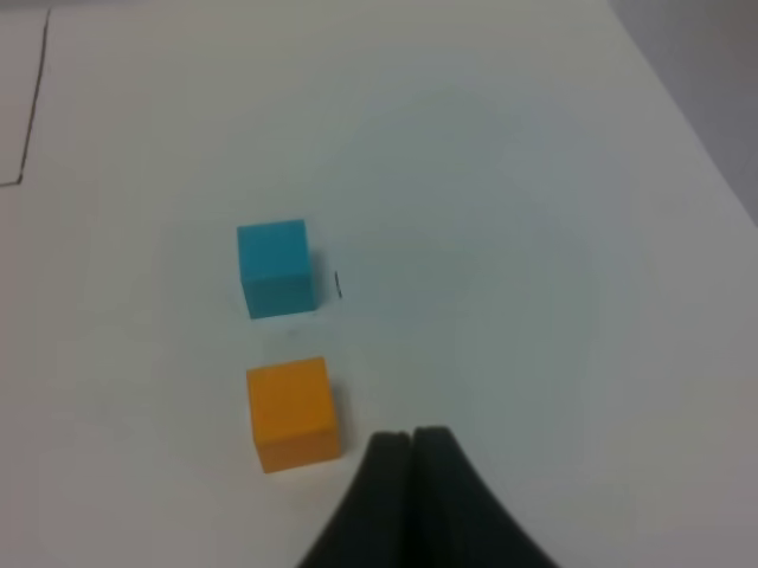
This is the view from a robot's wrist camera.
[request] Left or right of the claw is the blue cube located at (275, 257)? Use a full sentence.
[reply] Relative to the end effector, the blue cube located at (275, 257) falls on the left.
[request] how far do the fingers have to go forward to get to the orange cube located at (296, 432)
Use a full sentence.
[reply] Measured along the approach axis, the fingertips are short of the orange cube located at (296, 432) by 0.193 meters.
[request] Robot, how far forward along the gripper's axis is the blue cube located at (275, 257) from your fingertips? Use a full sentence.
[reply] For the fingertips to be even with the blue cube located at (275, 257), the arm must advance 0.285 meters.
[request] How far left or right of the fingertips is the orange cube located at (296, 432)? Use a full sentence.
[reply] The lateral shift required before the jaws line up with the orange cube located at (296, 432) is 0.042 meters left.
